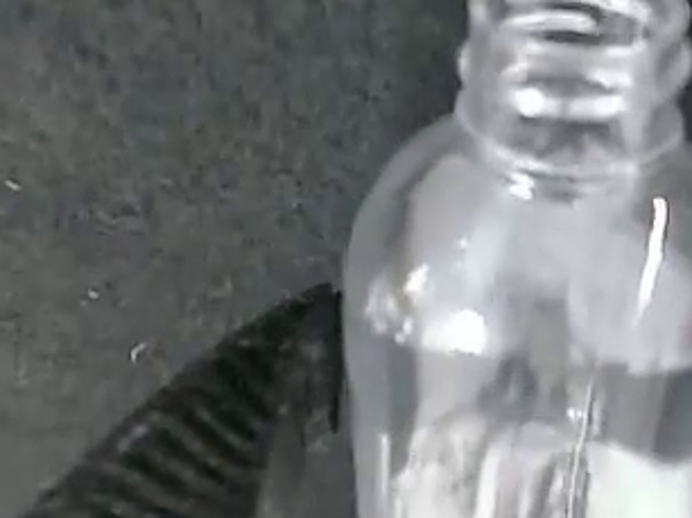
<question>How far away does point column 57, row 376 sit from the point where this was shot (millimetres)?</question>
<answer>approx. 170mm</answer>
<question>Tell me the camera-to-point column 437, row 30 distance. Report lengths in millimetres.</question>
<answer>approx. 113mm</answer>
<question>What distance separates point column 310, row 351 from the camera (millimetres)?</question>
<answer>approx. 123mm</answer>
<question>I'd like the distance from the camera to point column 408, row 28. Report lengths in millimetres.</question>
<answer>approx. 114mm</answer>
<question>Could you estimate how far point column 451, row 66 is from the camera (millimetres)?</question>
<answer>approx. 116mm</answer>
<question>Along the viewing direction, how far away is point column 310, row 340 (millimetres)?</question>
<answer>approx. 124mm</answer>
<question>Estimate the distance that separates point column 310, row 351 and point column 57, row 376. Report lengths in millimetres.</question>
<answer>approx. 63mm</answer>
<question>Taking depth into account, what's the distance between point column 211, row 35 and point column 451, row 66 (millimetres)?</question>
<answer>approx. 28mm</answer>
